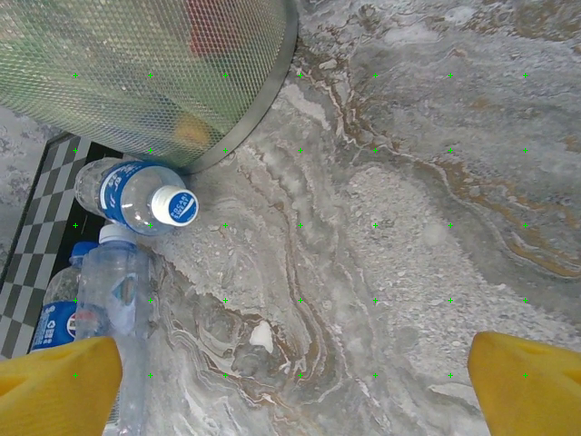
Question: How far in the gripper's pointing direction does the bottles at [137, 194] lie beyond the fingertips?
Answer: 19 cm

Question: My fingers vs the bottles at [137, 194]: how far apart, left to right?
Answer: 12 cm left

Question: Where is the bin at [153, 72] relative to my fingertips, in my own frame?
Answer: 9 cm left, 6 cm up, 18 cm forward

